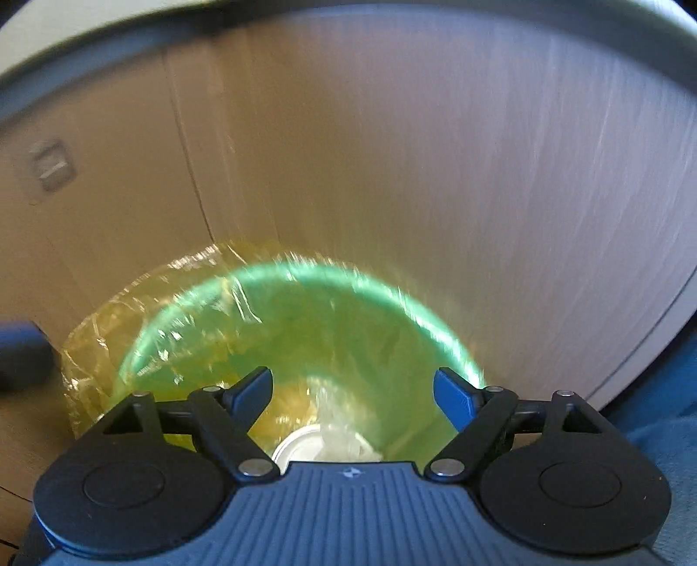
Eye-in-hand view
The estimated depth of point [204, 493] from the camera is 2 inches.
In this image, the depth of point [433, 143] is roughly 9 inches.
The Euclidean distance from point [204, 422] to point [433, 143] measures 9 inches.
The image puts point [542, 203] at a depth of 8 inches.
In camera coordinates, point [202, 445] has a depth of 3 inches.
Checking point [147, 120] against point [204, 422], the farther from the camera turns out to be point [147, 120].
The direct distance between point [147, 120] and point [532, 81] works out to 12 inches.
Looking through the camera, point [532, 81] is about 6 inches away.
